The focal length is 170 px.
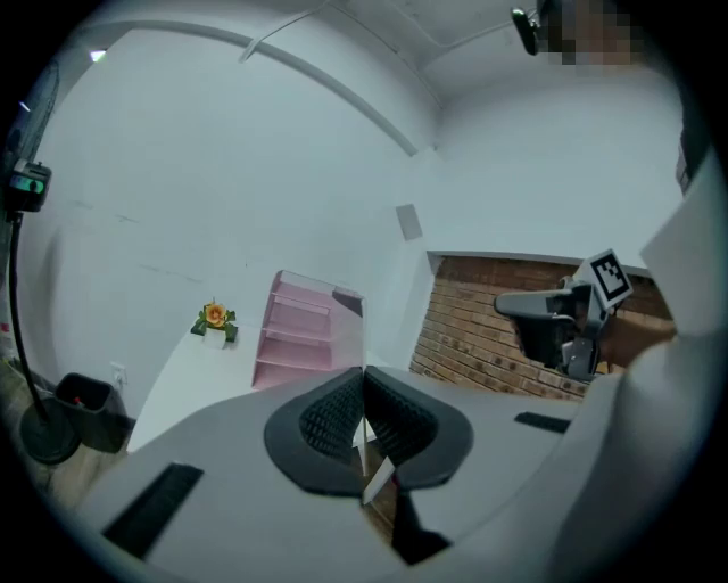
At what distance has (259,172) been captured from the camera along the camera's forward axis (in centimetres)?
57.2

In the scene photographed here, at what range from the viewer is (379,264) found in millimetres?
1013

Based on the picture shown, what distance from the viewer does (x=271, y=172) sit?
599 millimetres

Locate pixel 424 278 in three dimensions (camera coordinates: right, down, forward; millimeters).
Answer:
(394, -64, 1045)

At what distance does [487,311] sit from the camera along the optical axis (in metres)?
0.791

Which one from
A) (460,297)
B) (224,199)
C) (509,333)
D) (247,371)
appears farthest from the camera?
(460,297)

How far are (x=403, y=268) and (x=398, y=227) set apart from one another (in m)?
0.271

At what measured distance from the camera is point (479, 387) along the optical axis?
2.313 feet

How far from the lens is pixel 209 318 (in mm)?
364

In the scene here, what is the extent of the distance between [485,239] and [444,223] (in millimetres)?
282

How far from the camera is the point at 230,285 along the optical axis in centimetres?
58.6

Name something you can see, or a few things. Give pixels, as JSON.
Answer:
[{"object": "notebook", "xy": [363, 443]}, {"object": "organizer", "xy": [297, 336]}, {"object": "desk", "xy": [187, 375]}]

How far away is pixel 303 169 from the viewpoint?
673mm

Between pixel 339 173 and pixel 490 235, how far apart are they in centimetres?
83.2

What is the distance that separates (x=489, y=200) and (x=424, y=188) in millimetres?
402

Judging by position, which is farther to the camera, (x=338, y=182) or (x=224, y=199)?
(x=338, y=182)

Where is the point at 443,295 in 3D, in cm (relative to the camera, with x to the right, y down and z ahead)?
(50.6, 4.4, 101.8)

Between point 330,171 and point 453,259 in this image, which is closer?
point 330,171
